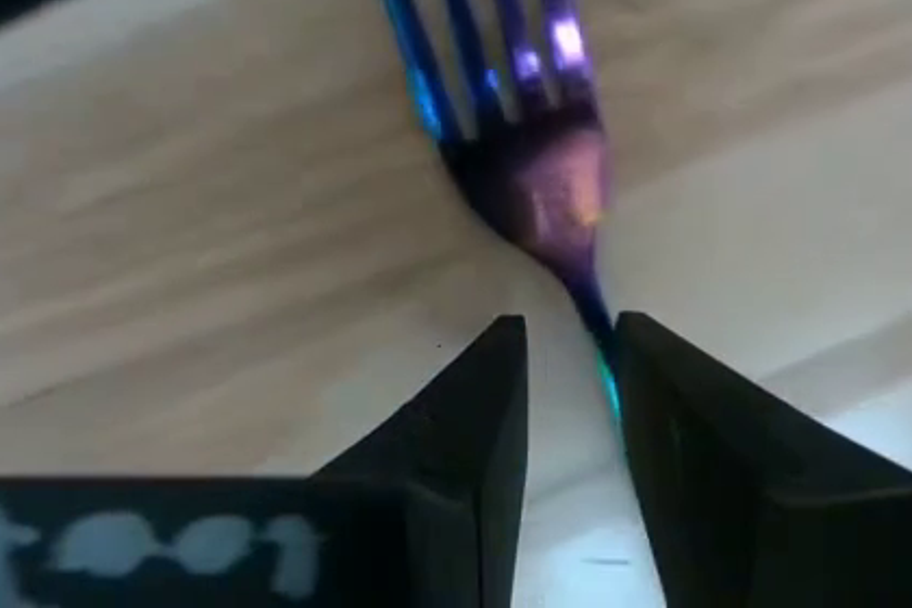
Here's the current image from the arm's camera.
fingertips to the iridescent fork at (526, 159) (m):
0.031
